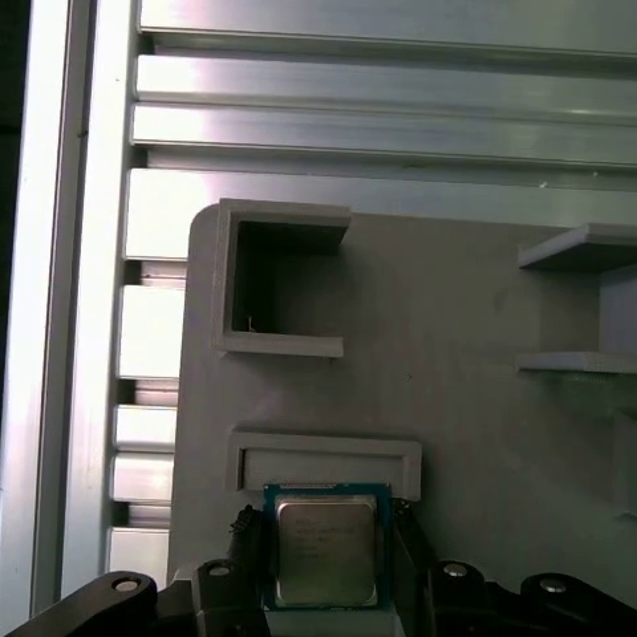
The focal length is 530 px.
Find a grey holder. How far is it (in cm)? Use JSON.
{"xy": [633, 291], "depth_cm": 15.6}
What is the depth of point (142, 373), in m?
0.18
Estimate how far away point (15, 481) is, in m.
0.17
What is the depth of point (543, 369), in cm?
15.9
